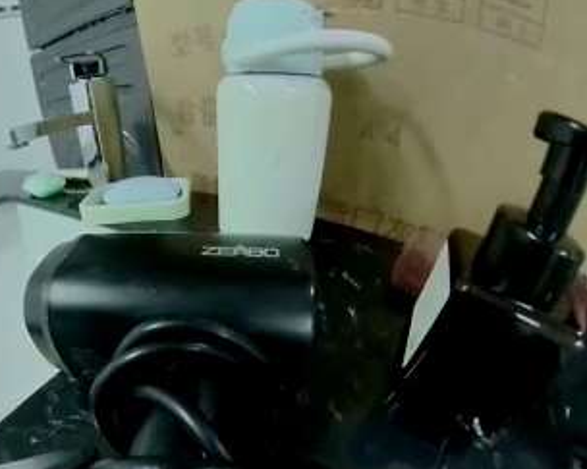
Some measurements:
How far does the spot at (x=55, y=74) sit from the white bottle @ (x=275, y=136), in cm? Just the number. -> 90
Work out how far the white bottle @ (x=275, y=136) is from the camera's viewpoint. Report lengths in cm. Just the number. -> 21
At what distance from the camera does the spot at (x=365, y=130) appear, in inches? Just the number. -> 11
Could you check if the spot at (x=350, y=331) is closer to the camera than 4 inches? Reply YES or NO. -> NO
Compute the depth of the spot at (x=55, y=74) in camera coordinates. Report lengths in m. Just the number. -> 0.66
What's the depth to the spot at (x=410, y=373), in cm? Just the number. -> 15
